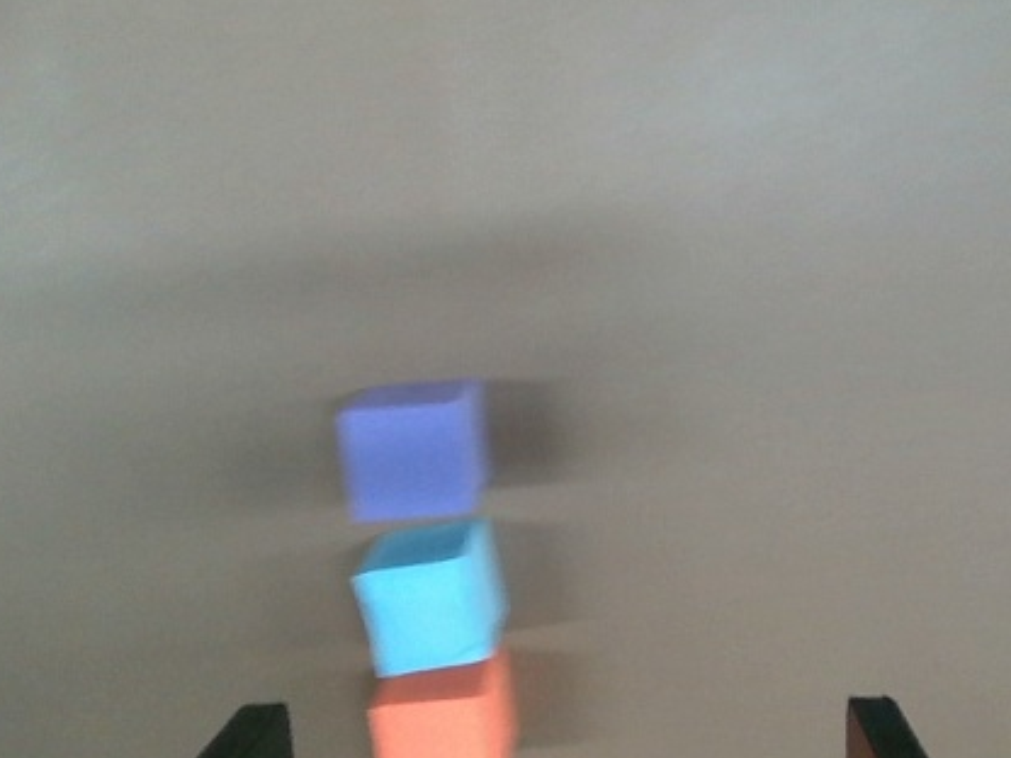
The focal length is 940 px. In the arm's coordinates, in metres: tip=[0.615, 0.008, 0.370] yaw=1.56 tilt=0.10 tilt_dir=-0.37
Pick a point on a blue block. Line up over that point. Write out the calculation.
Blue block: pixel (428, 581)
Spot straight below the gripper: (629, 343)
Gap right in the image ~ -0.108 m
Gap up in the image ~ -0.118 m
Image right, in the arm's axes = (cos(yaw), sin(yaw)) = (cos(1.56), sin(1.56)) = (0.011, 1.000)
Image up, in the arm's axes = (-sin(yaw), cos(yaw)) = (-1.000, 0.011)
Move = gap right * image right + gap up * image up = -0.108 * (0.011, 1.000) + (-0.118) * (-1.000, 0.011) = (0.117, -0.109) m
Target = tip + move = (0.615, 0.008) + (0.117, -0.109) = (0.732, -0.101) m
Distance to move = sqrt(0.117**2 + (-0.109)**2) = 0.160 m
Already lined up (within 0.02 m)? 0.160 >= 0.02, so no
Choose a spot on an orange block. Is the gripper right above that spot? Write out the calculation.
Orange block: pixel (441, 722)
Spot straight below the gripper: (629, 343)
Gap right in the image ~ -0.106 m
Gap up in the image ~ -0.202 m
Image right, in the arm's axes = (cos(yaw), sin(yaw)) = (cos(1.56), sin(1.56)) = (0.011, 1.000)
Image up, in the arm's axes = (-sin(yaw), cos(yaw)) = (-1.000, 0.011)
Move = gap right * image right + gap up * image up = -0.106 * (0.011, 1.000) + (-0.202) * (-1.000, 0.011) = (0.201, -0.108) m
Target = tip + move = (0.615, 0.008) + (0.201, -0.108) = (0.816, -0.100) m
Distance to move = sqrt(0.201**2 + (-0.108)**2) = 0.228 m
Lined up (within 0.02 m)? 0.228 >= 0.02, so no
